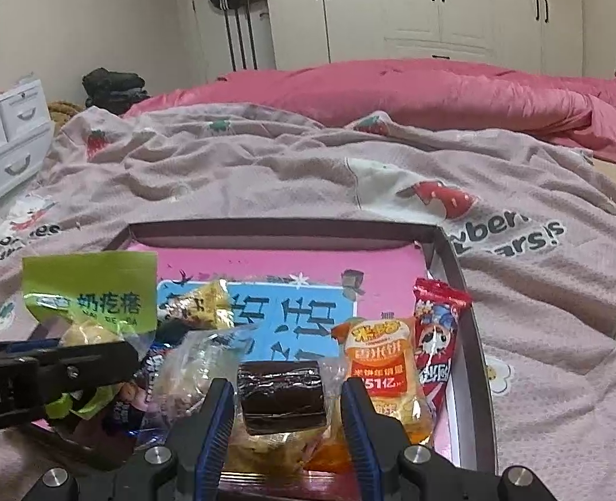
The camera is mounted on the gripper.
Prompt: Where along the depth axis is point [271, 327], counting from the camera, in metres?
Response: 0.237

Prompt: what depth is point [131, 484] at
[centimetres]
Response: 5.7

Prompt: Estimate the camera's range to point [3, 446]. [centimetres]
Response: 14.4

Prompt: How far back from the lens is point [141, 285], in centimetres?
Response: 16.4

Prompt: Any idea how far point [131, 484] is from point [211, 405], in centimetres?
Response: 4.0

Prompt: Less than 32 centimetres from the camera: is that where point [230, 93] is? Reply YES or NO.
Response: NO

